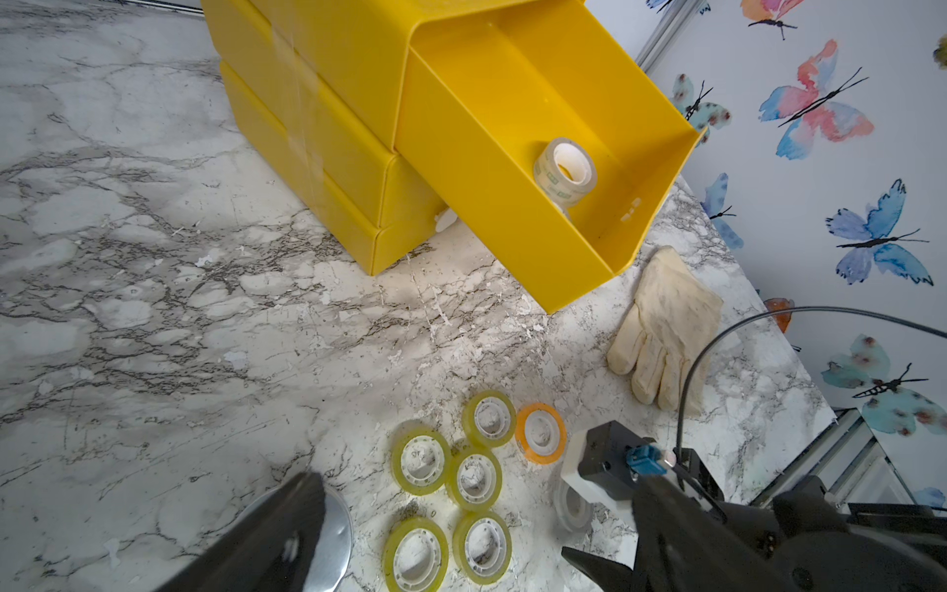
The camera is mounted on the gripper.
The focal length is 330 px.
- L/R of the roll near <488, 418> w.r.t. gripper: Right
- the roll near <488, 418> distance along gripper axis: 0.17 m
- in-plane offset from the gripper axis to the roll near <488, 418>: 0.01 m to the right / 0.15 m down
